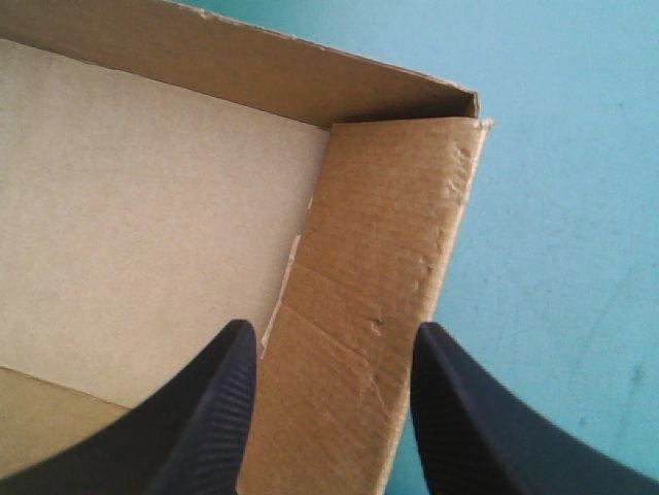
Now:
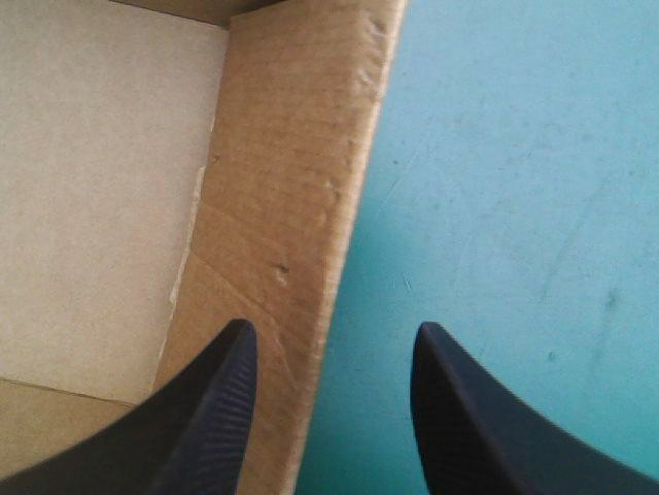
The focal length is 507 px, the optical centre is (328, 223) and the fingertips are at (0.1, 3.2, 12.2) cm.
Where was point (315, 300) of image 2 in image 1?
[408, 348]
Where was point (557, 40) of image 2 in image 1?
[590, 152]
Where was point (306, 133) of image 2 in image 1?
[401, 220]
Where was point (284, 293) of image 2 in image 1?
[378, 341]
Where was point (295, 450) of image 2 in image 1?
[385, 466]
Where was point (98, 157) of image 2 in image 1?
[209, 221]
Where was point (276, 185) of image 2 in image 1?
[373, 256]
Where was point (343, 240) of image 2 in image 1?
[432, 303]
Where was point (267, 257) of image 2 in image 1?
[362, 312]
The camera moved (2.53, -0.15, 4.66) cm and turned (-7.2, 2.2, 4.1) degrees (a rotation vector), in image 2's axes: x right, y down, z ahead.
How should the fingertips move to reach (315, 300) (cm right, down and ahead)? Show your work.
In image 1: (408, 348)
Lens distortion: small
Corrected for the turn = (408, 348) rotated by (7.2, -2.2, -4.1) degrees = (393, 277)
Disparity in x = 393 − 315 = 78 px
Pixels from centre = 393 − 328 = 65 px
Depth = (focal length × move right − pixels from centre × move ahead) / disparity = (507 × 2.53 − 65 × 4.66) / 78 = (1282.71 − 302.9) / 78 = 979.81 / 78 = 12.6 cm
Right of the camera = (x − centre x) × depth / focal length = (315 − 328) × 12.6 / 507 = -0.3 cm
Down from the camera = (y − centre y) × depth / focal length = (300 − 223) × 12.6 / 507 = 1.9 cm
From the fingertips = (right, down, depth) − fingertips = (-0.3, 1.9, 12.6) − (0.1, 3.2, 12.2) = (-0.4, -1.3, 0.4) cm
Would closing now pinch that exact spot? maybe
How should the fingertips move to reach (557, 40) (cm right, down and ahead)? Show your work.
In image 1: (590, 152)
Lens distortion: small
Corrected for the turn = (590, 152) rotated by (7.2, -2.2, -4.1) degrees = (565, 69)
Disparity in y = 69 − 40 = 29 px
Pixels from centre = 69 − 223 = -154 px
Depth = (focal length × move down − pixels from centre × move ahead) / disparity = (507 × (-0.15) − (-154) × 4.66) / 29 = (-76.05 − (-717.64)) / 29 = 641.59 / 29 = 22.1 cm
Right of the camera = (x − centre x) × depth / focal length = (557 − 328) × 22.1 / 507 = 10.0 cm
Down from the camera = (y − centre y) × depth / focal length = (40 − 223) × 22.1 / 507 = -8.0 cm
From the fingertips = (right, down, depth) − fingertips = (10.0, -8.0, 22.1) − (0.1, 3.2, 12.2) = (9.9, -11.2, 9.9) cm
Would closing now pinch that exact spot? no
